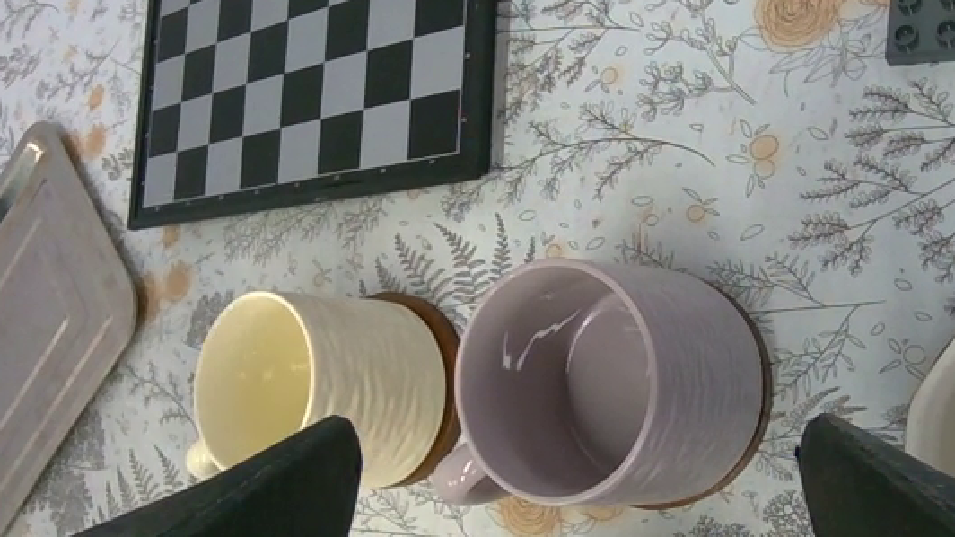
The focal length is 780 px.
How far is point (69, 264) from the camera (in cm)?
63.2
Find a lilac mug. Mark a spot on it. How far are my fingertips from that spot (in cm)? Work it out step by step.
Where the fingertips would meet: pixel (579, 429), depth ≈ 14.9 cm
Lilac mug: pixel (611, 387), depth ≈ 37.2 cm
Ahead = object depth − fingertip depth = 37.2 − 14.9 = 22.3 cm
Right of the fingertips ≈ 1.4 cm
Down from the fingertips ≈ 0.7 cm
Distance = √(ahead² + right² + down²) = √(22.3² + 1.4² + 0.7²) = 22.4 cm
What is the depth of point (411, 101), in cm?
43.4
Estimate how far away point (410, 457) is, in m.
0.399
